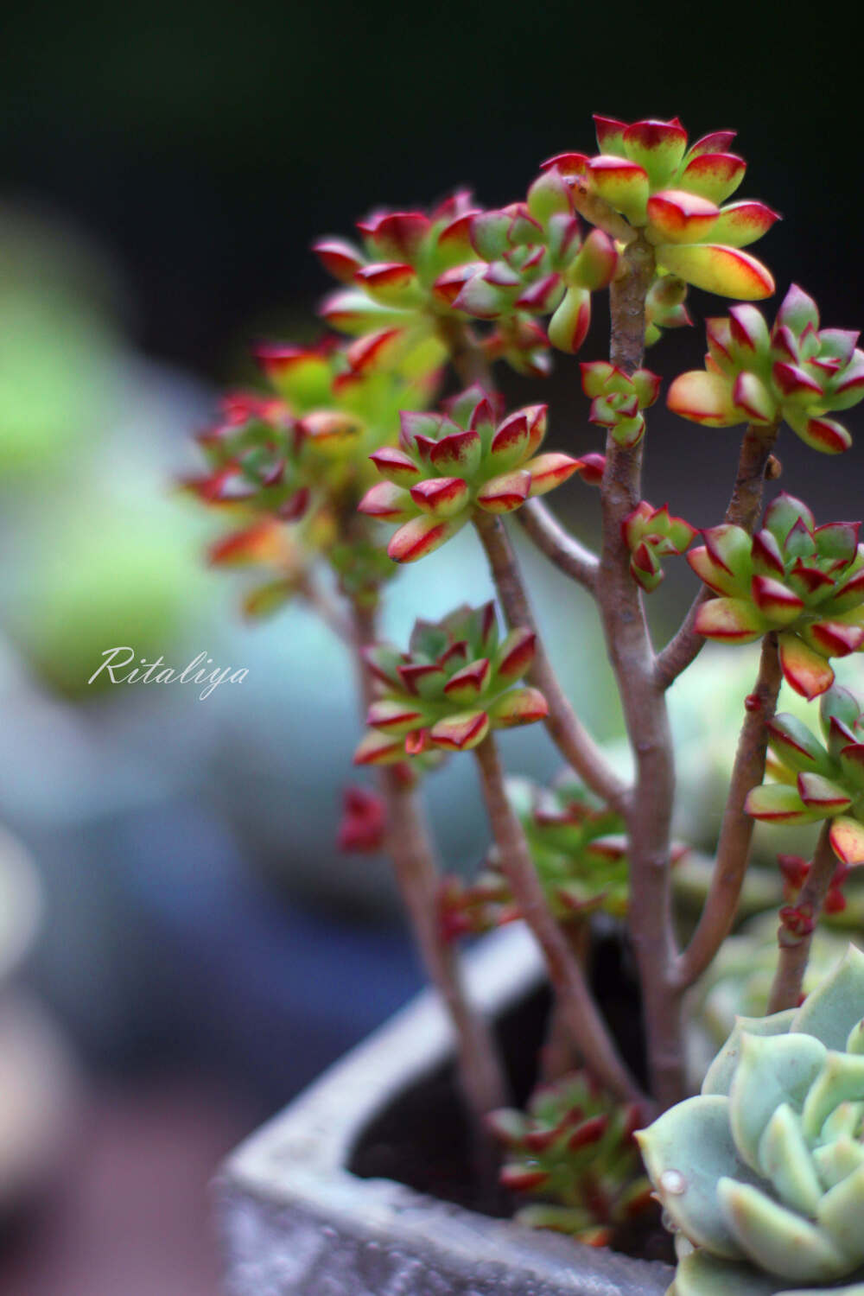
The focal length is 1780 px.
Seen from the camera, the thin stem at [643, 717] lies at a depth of 12 inches.
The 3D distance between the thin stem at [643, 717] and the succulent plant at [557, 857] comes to 2 inches.
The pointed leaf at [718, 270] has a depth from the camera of 11 inches.
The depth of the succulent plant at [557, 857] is 13 inches.
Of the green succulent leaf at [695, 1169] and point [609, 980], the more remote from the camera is point [609, 980].
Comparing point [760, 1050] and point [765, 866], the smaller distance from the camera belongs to point [760, 1050].
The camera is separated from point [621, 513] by 11 inches.
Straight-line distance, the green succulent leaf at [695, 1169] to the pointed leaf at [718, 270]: 5 inches.
